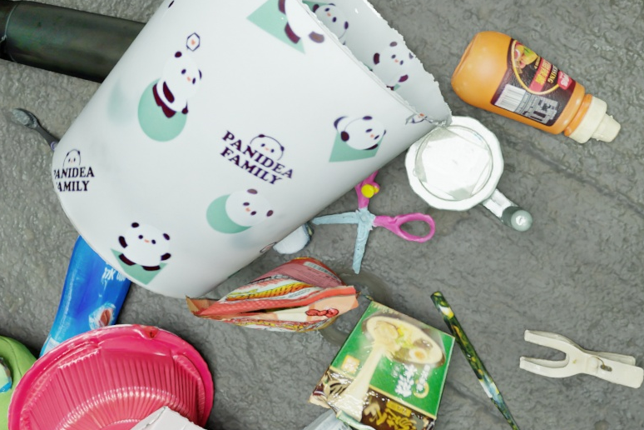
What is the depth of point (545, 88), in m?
0.637
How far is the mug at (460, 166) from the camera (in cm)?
66.1
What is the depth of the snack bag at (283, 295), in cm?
64.5
